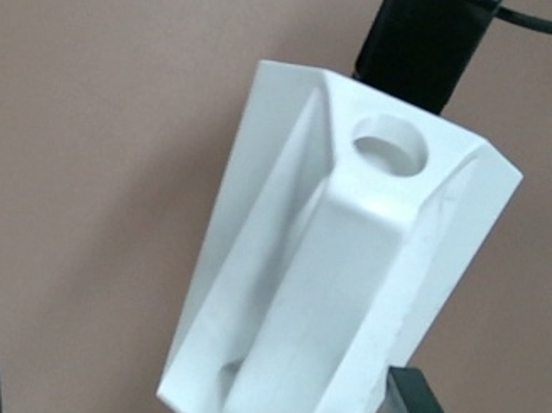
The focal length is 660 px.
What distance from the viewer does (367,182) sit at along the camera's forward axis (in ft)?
0.605

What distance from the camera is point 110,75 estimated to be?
1.894 feet

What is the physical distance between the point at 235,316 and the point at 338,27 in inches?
18.52

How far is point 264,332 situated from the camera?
0.205 meters

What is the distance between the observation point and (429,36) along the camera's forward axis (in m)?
0.238

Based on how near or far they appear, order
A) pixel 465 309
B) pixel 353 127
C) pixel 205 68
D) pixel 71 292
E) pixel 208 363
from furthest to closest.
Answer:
pixel 465 309 > pixel 205 68 > pixel 71 292 > pixel 208 363 > pixel 353 127

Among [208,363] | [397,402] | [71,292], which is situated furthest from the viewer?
[71,292]

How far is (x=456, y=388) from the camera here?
639mm

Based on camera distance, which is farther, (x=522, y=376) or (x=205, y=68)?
(x=522, y=376)

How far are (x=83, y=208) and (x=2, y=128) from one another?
0.325 ft

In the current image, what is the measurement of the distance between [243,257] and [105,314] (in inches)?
15.41

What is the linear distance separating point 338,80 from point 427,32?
0.056m

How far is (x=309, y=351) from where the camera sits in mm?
202

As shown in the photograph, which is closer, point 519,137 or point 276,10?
point 276,10

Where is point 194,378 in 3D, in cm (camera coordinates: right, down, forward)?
(-2.8, 5.8, 22.4)

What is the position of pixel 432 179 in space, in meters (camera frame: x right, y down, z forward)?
(0.045, -0.008, 0.190)

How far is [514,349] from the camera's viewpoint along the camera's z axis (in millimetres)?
654

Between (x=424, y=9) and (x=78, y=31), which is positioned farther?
(x=78, y=31)

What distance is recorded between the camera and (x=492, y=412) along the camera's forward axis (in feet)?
2.118

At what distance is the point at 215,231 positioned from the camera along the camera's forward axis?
22.6cm

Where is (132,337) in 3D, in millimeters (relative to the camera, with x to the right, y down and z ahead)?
(-125, 114, 572)

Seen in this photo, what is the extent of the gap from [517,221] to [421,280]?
1.649ft

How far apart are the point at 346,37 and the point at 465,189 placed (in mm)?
457
